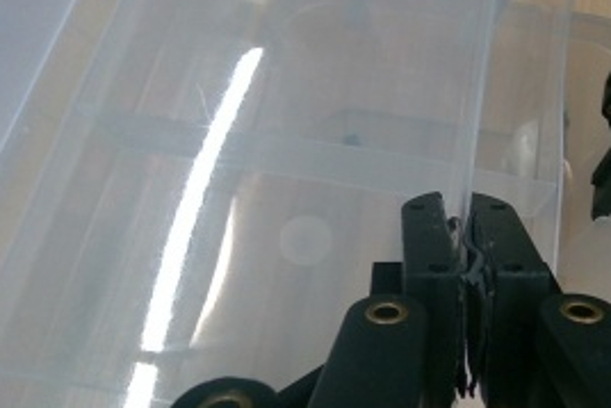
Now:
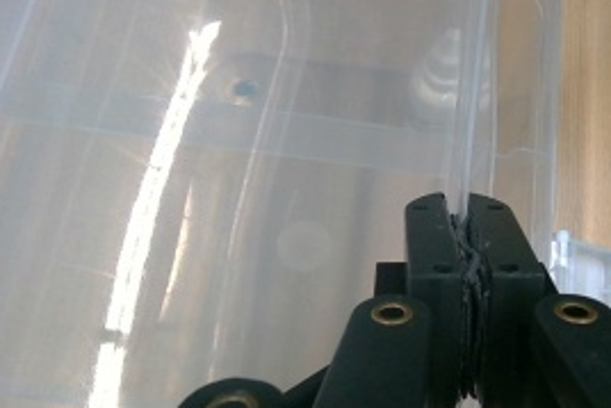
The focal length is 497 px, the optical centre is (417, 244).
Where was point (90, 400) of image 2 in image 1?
out of view
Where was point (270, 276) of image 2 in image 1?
hidden
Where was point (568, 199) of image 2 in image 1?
out of view
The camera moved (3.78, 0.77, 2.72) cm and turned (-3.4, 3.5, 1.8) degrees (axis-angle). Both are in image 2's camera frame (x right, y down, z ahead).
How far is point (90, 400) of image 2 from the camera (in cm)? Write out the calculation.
Same point in image 1: out of view, so can't triangulate
Depth by eye ≈ 20.2 cm
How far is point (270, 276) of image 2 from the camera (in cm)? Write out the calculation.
Same point in image 1: hidden, so can't triangulate
Depth by eye ≈ 22.3 cm
